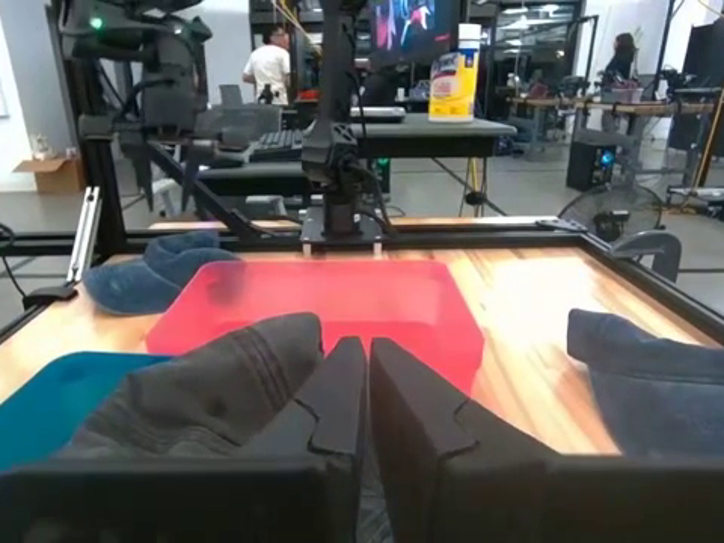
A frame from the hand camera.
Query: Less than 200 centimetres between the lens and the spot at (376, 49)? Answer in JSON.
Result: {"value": true}
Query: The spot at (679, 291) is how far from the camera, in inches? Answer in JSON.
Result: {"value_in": 23.3}
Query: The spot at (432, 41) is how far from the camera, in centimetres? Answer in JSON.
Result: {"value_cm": 104.2}
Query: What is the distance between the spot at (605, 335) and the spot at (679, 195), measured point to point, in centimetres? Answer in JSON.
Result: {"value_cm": 415.1}
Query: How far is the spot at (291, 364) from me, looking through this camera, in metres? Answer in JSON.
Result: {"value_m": 0.257}
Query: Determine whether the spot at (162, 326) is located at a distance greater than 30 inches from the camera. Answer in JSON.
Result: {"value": false}
